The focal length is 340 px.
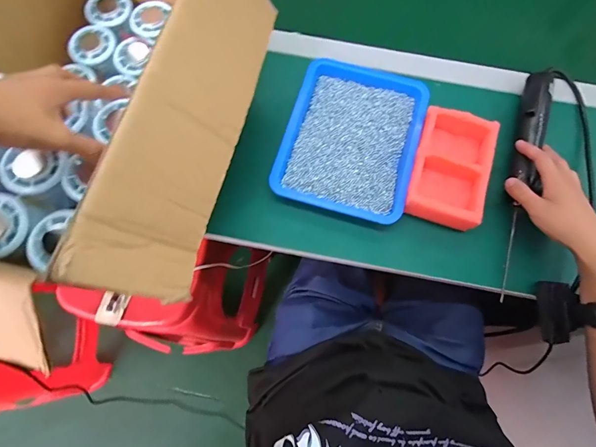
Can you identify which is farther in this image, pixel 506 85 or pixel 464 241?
pixel 506 85

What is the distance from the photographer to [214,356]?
4.019ft

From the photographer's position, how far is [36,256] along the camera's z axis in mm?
317

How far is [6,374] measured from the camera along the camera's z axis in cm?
91.3

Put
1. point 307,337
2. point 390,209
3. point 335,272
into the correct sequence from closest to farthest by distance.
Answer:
point 390,209, point 307,337, point 335,272

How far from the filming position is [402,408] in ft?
1.170

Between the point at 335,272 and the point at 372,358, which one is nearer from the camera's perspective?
the point at 372,358

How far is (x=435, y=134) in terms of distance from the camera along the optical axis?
46.3 cm

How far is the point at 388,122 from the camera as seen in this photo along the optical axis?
0.477m

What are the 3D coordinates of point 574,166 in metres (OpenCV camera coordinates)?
(0.411, -0.085, 0.475)

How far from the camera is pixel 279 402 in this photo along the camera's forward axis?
0.446 metres

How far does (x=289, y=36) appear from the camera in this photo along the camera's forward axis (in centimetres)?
56.3

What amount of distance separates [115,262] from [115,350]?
1104 millimetres

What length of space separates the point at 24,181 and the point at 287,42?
1.389 ft

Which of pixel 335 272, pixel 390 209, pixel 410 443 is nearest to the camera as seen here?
pixel 410 443

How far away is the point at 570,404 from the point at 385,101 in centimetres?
56.0

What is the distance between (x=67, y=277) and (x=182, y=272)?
0.292 feet

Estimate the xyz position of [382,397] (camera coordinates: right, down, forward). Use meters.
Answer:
(0.092, 0.187, 0.359)

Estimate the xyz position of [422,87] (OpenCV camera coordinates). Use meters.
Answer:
(0.179, -0.194, 0.473)

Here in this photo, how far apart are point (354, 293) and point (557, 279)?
27.2cm

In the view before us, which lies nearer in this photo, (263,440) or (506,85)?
(263,440)

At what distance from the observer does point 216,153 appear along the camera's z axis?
358 millimetres

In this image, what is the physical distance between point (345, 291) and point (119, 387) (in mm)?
954
